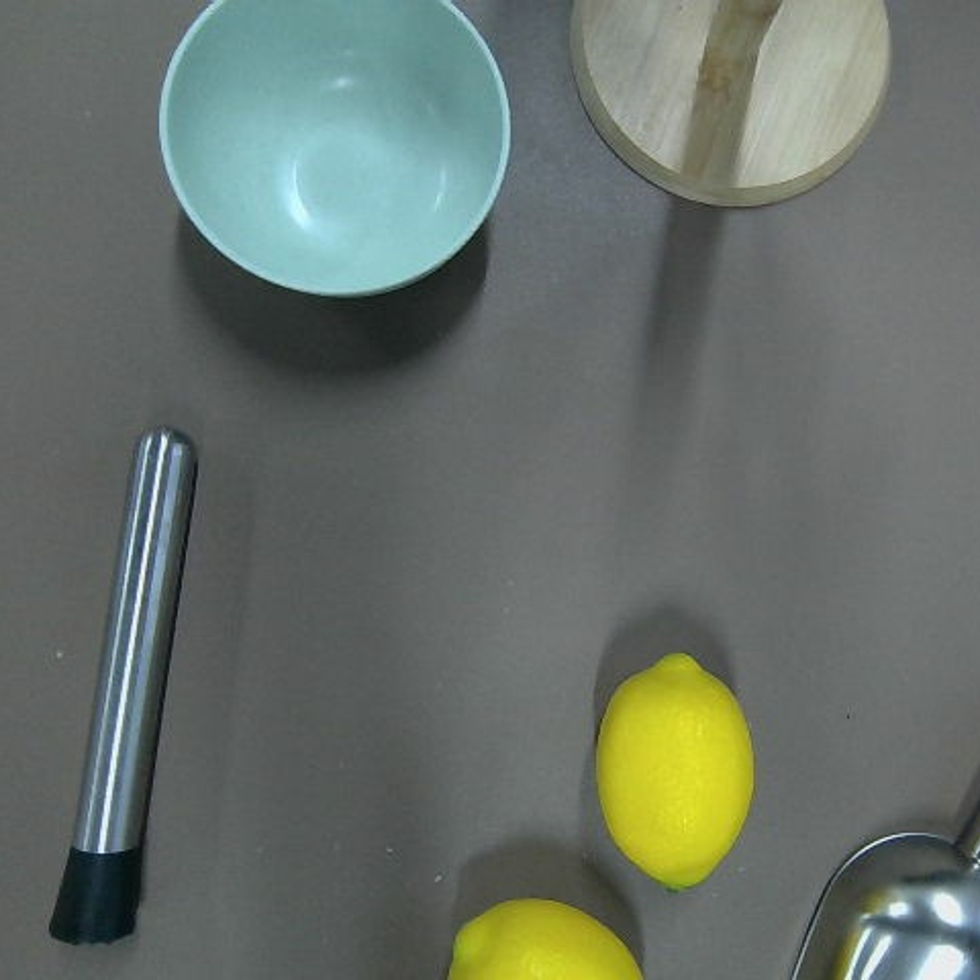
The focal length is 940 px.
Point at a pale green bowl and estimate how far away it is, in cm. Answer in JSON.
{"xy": [333, 131], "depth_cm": 41.6}
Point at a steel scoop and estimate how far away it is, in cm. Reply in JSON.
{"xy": [919, 907], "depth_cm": 40.7}
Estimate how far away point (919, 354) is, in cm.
44.3
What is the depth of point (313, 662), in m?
0.410
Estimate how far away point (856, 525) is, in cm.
43.5
